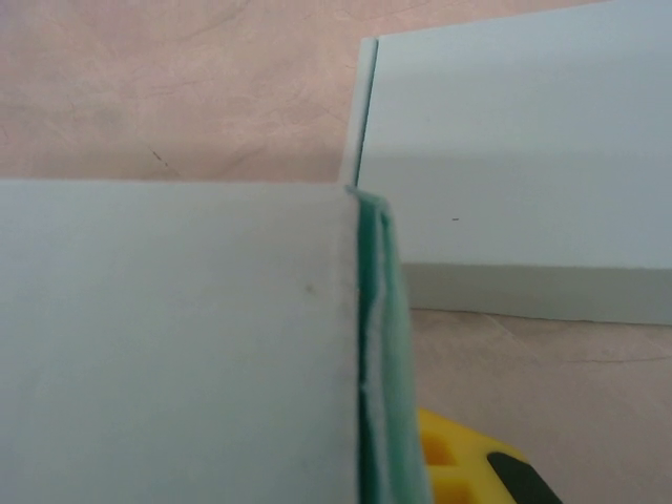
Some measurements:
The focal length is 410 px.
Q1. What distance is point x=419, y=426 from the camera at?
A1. 0.072 meters

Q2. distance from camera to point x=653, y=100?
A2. 0.120 meters

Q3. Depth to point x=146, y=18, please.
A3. 0.315 meters

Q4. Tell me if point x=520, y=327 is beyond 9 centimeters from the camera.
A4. yep

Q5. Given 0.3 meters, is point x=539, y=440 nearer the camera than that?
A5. yep

